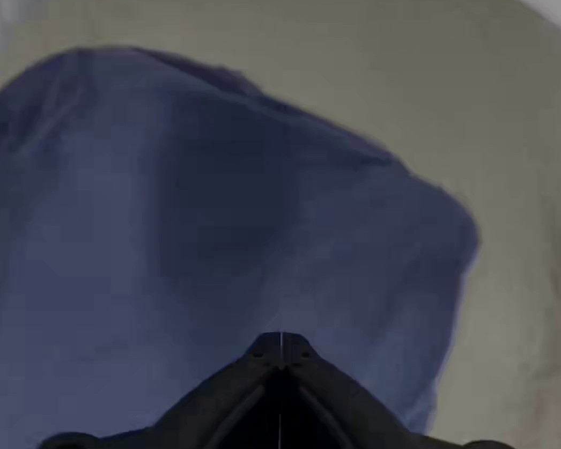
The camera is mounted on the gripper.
<question>Can you tell how far the spot at pixel [460, 248] is from the camera? Answer in a sentence.</question>
<answer>I'd estimate 9.6 inches.</answer>
<question>how far away is the spot at pixel [412, 62] from the camera in this shot
Tell me briefly.</question>
<answer>12.4 inches or so.</answer>
<question>How far is the shirt at pixel [192, 242] from where the picture was taken? Answer in a sentence.</question>
<answer>It's roughly 8.8 inches from the lens.</answer>
<question>Distance, the shirt at pixel [192, 242] to the spot at pixel [487, 380]? Answer in a sentence.</question>
<answer>The distance is about 11.2 inches.</answer>
<question>How far is the spot at pixel [40, 225] from where the picture was taken? Tell me briefly.</question>
<answer>8.2 inches.</answer>
<question>How far apart, point to point, are the spot at pixel [40, 225] and the spot at pixel [125, 274]? Tell me briefly.</question>
<answer>Around 3.7 inches.</answer>
<question>Depth of the spot at pixel [125, 274] from the viewer? Answer in a sentence.</question>
<answer>That's 8.2 inches.</answer>
<question>Estimate how far from the lens the spot at pixel [487, 380] is. Answer in a sentence.</question>
<answer>The depth is 8.3 inches.</answer>
